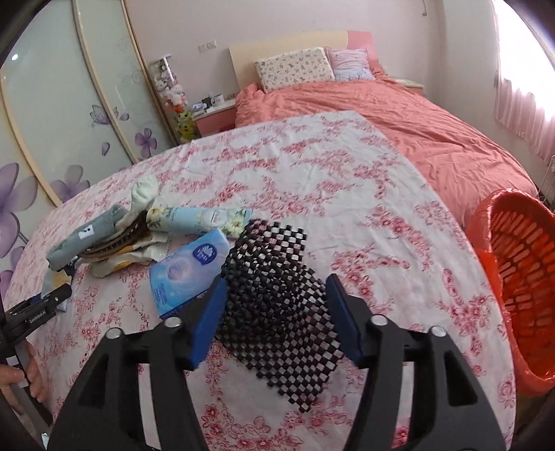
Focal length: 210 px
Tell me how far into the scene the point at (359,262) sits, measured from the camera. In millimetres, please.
156

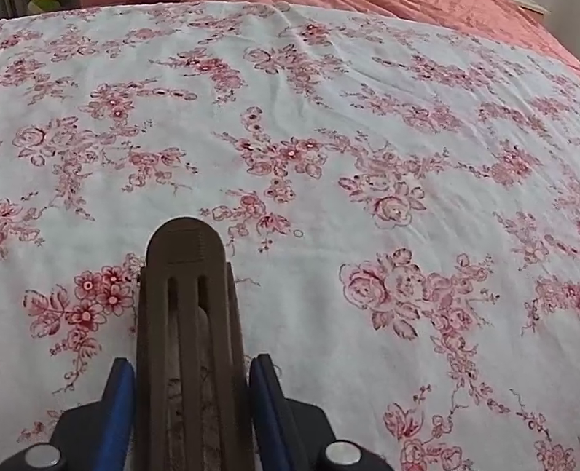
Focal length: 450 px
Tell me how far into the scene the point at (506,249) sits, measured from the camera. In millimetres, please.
191

